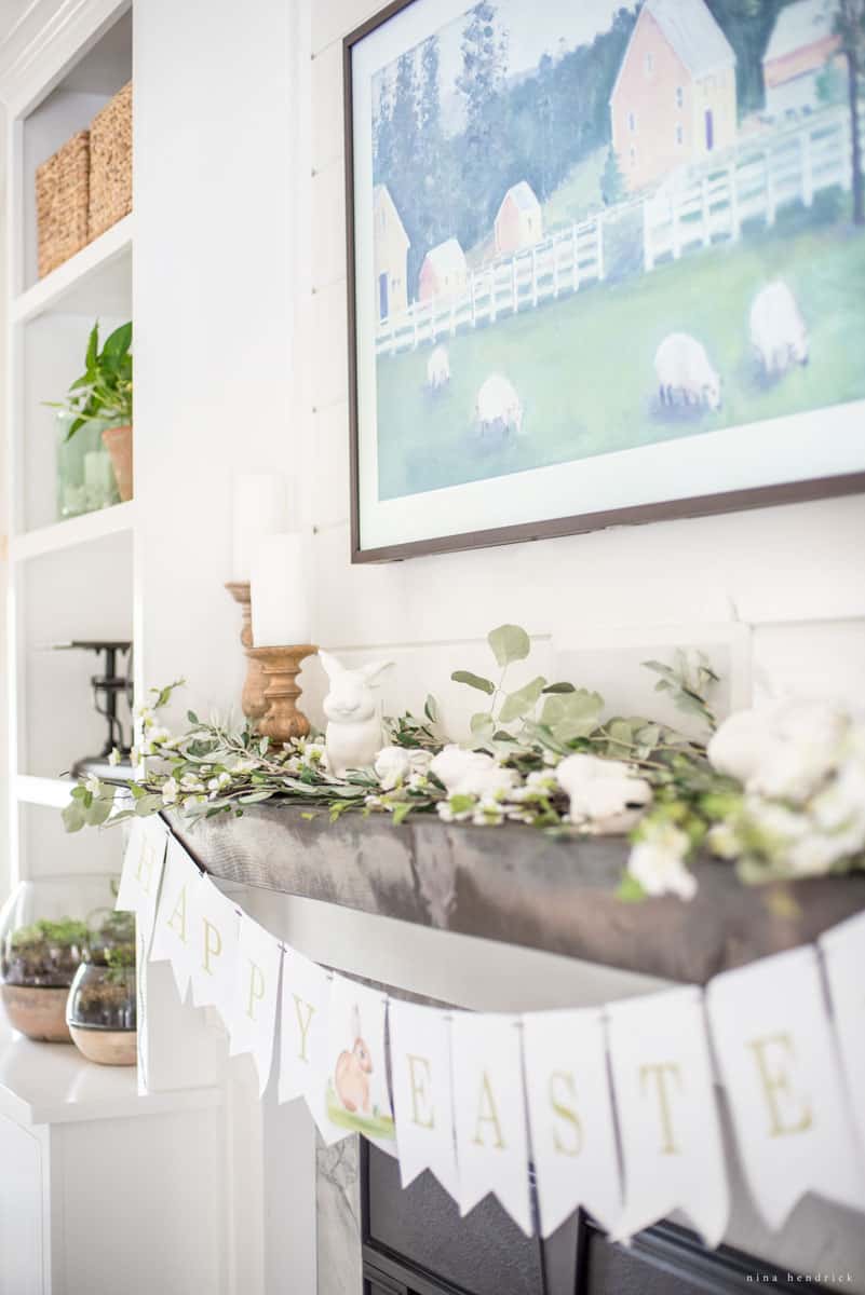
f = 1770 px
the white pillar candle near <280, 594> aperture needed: 0.2 ft.
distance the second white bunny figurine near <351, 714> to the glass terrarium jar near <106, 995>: 2.5 ft.
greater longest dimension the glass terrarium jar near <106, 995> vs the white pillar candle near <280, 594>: The glass terrarium jar.
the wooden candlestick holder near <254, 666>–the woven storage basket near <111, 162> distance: 3.0 ft.
